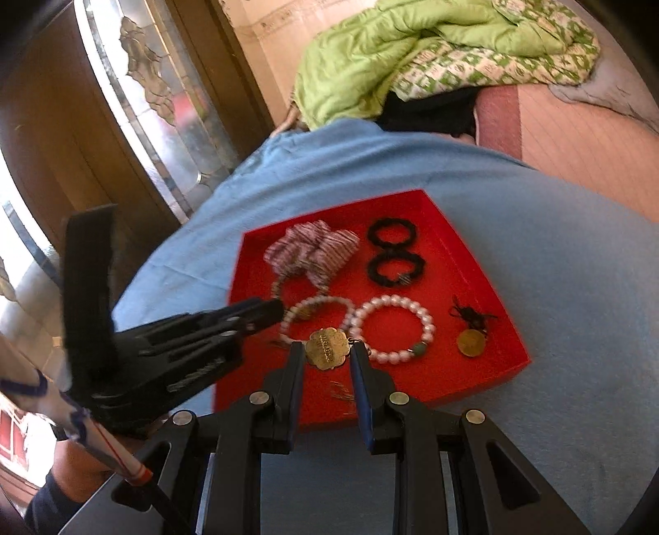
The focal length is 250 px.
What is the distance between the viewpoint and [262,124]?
0.938 meters

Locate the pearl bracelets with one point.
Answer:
[393, 329]

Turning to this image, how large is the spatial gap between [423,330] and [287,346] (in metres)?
0.120

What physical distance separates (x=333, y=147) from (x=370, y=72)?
0.212m

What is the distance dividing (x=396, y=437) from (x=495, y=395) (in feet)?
0.465

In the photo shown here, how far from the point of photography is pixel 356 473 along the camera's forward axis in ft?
0.461

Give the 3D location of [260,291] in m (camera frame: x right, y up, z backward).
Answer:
(-0.073, -0.009, -0.279)

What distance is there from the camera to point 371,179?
37.1 cm

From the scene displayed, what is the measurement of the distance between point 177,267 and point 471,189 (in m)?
0.485

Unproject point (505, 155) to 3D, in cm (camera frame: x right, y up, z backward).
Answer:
(35.6, 25.3, -35.6)

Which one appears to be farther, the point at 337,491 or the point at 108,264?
the point at 337,491

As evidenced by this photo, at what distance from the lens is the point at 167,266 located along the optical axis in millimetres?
378

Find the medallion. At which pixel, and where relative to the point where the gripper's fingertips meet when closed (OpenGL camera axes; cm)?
(328, 349), offset (0.0, 0.3, 0.5)

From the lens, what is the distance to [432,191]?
1.097 feet

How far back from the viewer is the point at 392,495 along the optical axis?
0.122 meters

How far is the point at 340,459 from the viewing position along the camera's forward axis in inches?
5.92

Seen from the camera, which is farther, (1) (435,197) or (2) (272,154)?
(2) (272,154)

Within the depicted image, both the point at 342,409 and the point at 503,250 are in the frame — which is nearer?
the point at 342,409

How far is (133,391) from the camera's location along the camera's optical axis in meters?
0.077
